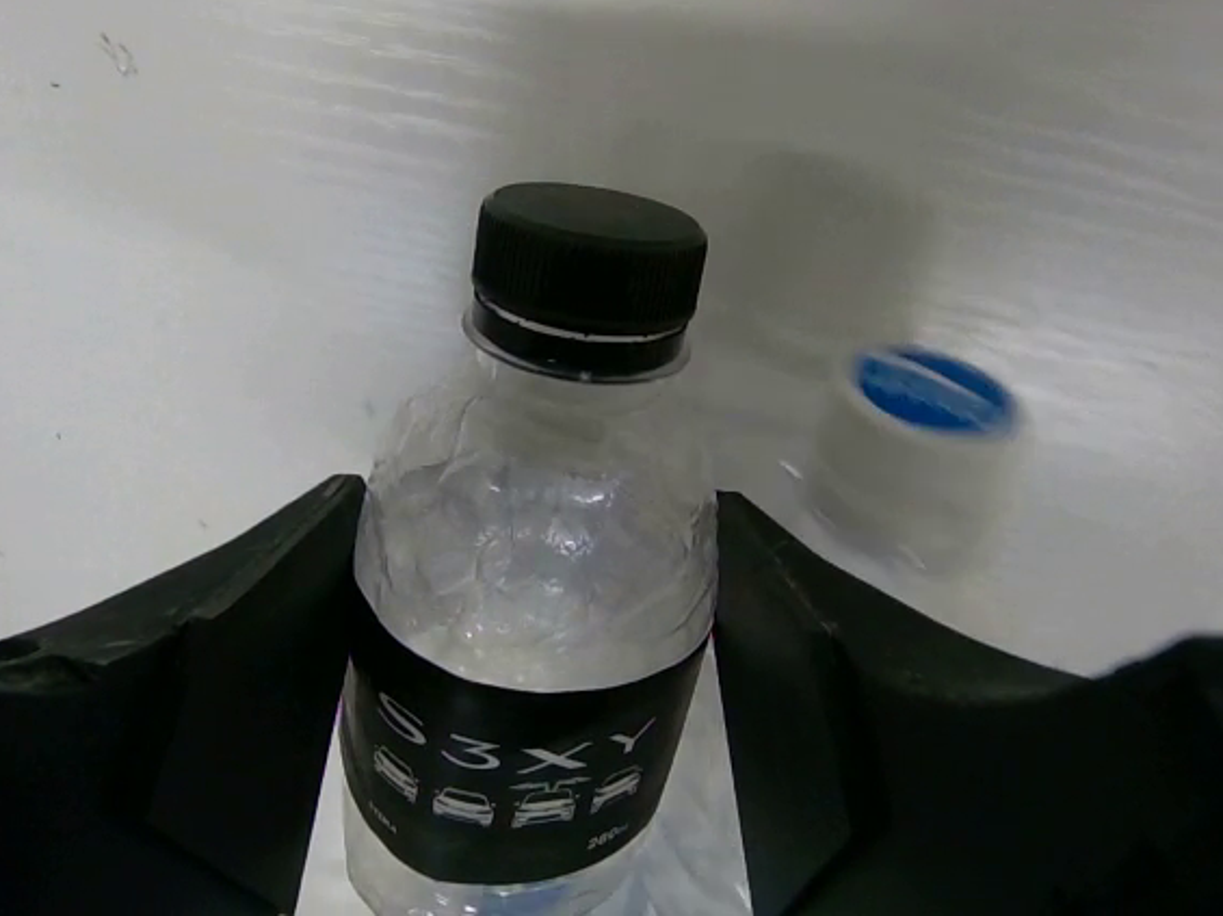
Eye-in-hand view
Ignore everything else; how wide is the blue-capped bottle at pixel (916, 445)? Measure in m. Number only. 0.045
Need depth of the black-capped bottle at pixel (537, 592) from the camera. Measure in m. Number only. 0.115
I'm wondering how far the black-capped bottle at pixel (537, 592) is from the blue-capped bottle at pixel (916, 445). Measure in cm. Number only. 10.6
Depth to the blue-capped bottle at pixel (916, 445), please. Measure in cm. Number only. 18.3
